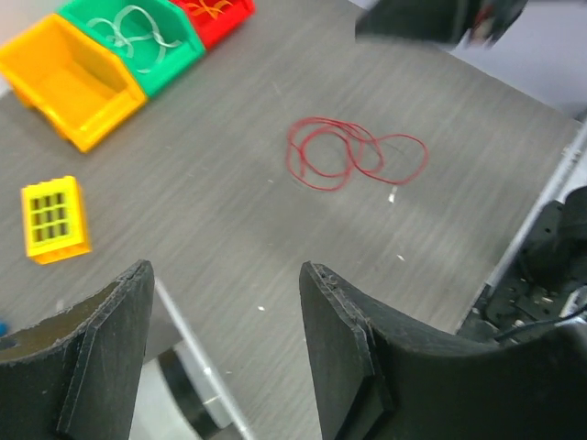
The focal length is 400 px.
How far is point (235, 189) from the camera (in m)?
0.53
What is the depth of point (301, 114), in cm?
58.5
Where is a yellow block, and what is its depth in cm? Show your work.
Position in the image: (55, 218)
Edges: (49, 181), (59, 259)
Span in the image = sqrt((59 - 49)^2 + (259 - 181)^2) = 79 px
Actual span ≈ 10.2 cm
Distance = focal length * actual span / span in the image = 400 * 10.2 / 79 = 51.6 cm
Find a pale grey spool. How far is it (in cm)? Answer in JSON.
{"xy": [193, 390], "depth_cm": 30.8}
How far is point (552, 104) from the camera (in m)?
0.63
